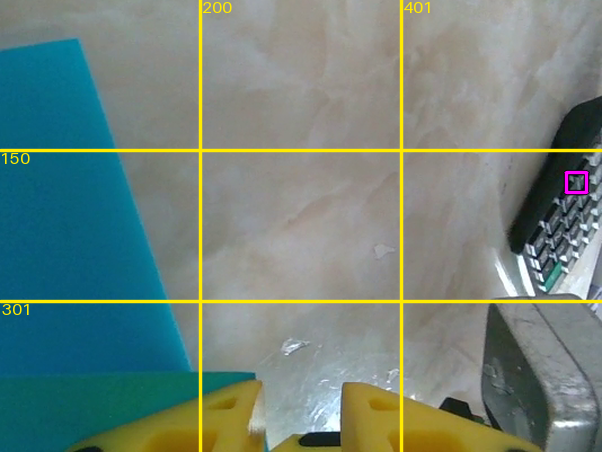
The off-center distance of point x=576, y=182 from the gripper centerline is 17.0 centimetres right.
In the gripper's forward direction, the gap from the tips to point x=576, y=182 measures 19.3 centimetres.
